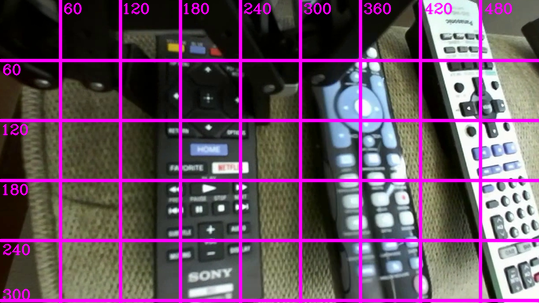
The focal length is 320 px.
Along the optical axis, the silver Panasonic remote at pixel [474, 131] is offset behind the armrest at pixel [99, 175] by 54 mm.
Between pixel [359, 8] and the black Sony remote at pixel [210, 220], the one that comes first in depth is pixel [359, 8].
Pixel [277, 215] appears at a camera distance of 172 mm.
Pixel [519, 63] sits 277 mm from the camera.
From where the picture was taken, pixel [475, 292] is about 230 mm away.
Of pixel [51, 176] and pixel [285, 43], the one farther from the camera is pixel [51, 176].
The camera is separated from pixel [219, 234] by 135 mm.
